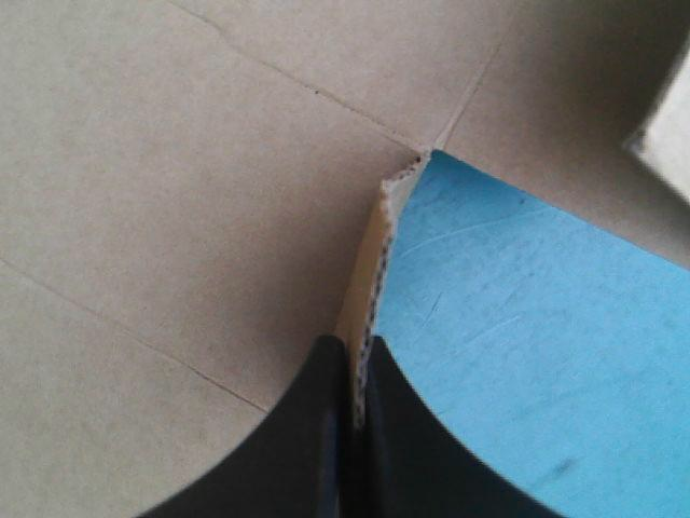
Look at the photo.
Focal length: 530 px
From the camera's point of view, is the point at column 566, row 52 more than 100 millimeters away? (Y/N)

Y

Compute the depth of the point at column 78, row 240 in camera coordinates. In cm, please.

21.2 centimeters

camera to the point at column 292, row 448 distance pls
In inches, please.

3.0 inches

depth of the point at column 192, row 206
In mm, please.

215 millimeters

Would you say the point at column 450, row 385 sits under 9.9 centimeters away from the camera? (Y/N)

N

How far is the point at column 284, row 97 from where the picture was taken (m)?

0.214 meters

